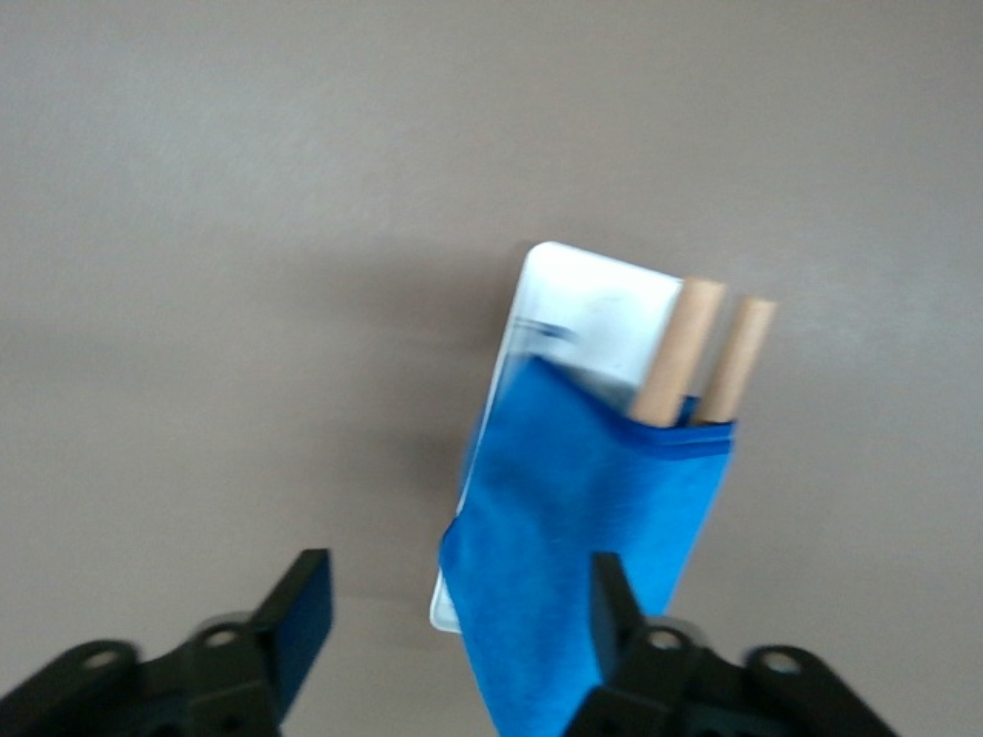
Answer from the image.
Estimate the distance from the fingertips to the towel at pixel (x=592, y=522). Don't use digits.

eight centimetres

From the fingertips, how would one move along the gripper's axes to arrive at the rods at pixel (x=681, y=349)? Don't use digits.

right by eight centimetres, up by seven centimetres, forward by five centimetres

